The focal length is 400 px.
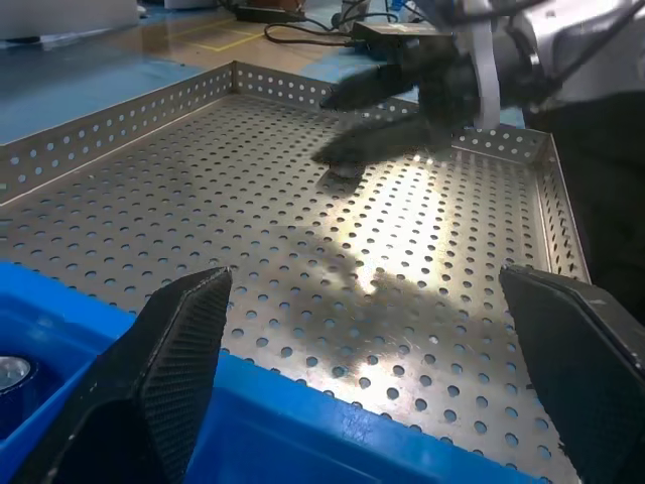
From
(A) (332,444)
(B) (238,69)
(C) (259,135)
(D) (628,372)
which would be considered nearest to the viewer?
(D) (628,372)

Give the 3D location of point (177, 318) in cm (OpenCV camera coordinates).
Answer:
(-2.6, 1.4, 7.5)

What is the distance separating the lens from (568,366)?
74 millimetres

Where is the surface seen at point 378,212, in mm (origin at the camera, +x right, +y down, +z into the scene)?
(51, -27, 342)

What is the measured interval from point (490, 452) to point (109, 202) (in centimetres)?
31.4

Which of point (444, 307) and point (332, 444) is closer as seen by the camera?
point (332, 444)

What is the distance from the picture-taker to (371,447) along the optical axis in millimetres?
125

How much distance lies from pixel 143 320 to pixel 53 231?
10.46 inches

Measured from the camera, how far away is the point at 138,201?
1.066 feet

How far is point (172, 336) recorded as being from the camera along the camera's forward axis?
0.071m

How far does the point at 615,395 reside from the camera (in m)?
0.063

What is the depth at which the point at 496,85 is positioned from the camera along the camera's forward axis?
0.226 m

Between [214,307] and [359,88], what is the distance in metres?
0.230

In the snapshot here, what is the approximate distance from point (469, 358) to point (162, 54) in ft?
2.226

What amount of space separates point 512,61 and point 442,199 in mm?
155

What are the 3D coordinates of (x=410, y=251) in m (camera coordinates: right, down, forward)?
(0.070, 0.006, 0.301)

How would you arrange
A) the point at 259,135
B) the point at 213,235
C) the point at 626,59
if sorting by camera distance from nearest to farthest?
the point at 626,59 < the point at 213,235 < the point at 259,135

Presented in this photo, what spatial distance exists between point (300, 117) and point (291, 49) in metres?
0.346

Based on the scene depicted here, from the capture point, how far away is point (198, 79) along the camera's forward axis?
47.6 cm

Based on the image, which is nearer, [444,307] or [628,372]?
[628,372]

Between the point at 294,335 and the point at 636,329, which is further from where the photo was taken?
the point at 294,335

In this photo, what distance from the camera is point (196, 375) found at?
0.079 meters

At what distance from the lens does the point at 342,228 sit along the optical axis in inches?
12.52
